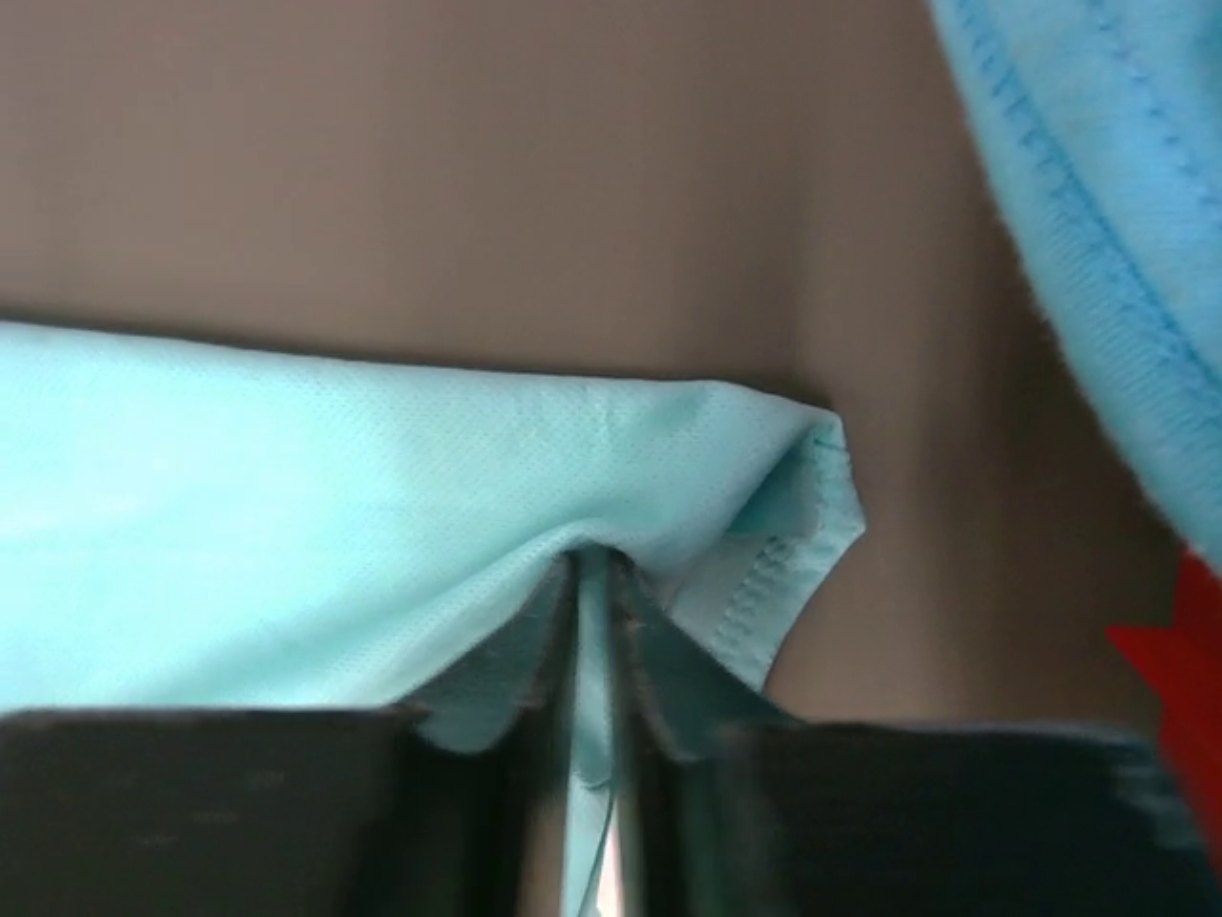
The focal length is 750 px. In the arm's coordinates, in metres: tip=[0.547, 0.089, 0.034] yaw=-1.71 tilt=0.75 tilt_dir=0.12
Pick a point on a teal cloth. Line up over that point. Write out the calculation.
Teal cloth: at (239, 526)
Spot straight below the gripper: (600, 556)
Offset right in the image ≈ -0.082 m
Offset up in the image ≈ 0.003 m
Image right, in the arm's axes = (cos(yaw), sin(yaw)) = (cos(-1.71), sin(-1.71)) = (-0.139, -0.990)
Image up, in the arm's axes = (-sin(yaw), cos(yaw)) = (0.990, -0.139)
Move = offset right · image right + offset up · image up = -0.082 · (-0.139, -0.990) + 0.003 · (0.990, -0.139) = (0.014, 0.081) m
Target = tip + move = (0.547, 0.089) + (0.014, 0.081) = (0.561, 0.170) m
Length of the move = √(0.014² + 0.081²) = 0.082 m
Lined up to begin with (within 0.02 m)? 0.082 ≥ 0.02, so no
